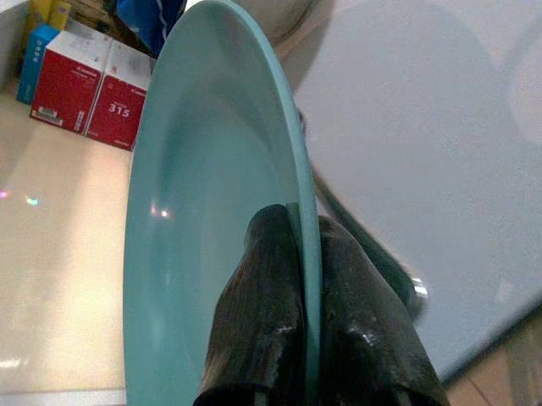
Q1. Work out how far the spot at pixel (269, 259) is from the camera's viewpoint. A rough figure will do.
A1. 7 centimetres

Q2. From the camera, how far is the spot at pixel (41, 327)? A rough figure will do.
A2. 40 centimetres

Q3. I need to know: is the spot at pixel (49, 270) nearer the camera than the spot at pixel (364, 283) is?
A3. No

